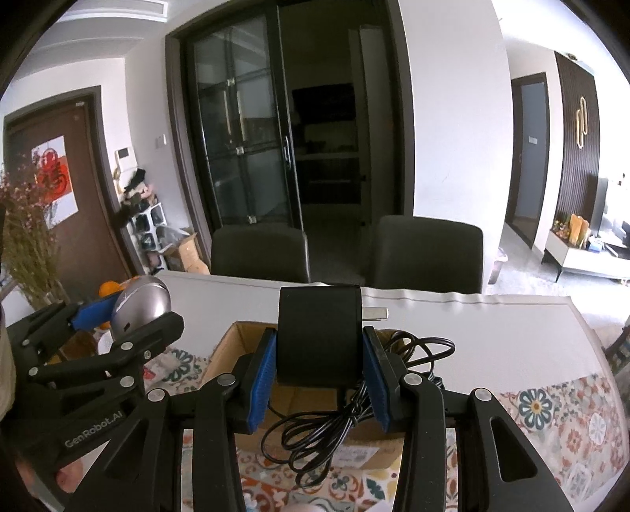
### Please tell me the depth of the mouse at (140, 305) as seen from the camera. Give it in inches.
4.8 in

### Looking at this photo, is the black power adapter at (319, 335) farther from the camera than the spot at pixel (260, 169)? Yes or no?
No

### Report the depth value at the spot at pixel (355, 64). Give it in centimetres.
108.8 cm

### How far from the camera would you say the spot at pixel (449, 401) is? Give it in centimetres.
6.6 cm

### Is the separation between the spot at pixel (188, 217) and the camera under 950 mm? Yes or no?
No

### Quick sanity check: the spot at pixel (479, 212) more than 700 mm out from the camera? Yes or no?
Yes

